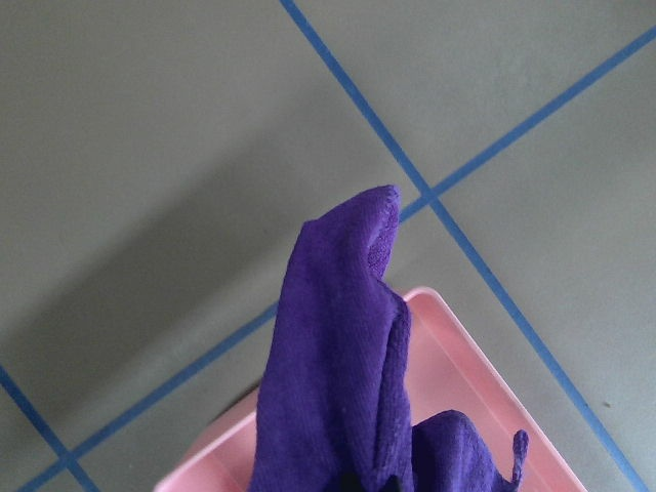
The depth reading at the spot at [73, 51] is 412 mm.
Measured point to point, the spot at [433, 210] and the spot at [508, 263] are 87 mm apart.
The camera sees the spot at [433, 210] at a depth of 434 mm.
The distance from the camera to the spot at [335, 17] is 427 mm.
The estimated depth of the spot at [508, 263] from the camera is 439 mm.
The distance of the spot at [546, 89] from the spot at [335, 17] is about 205 mm.
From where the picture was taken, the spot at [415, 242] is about 434 mm away.
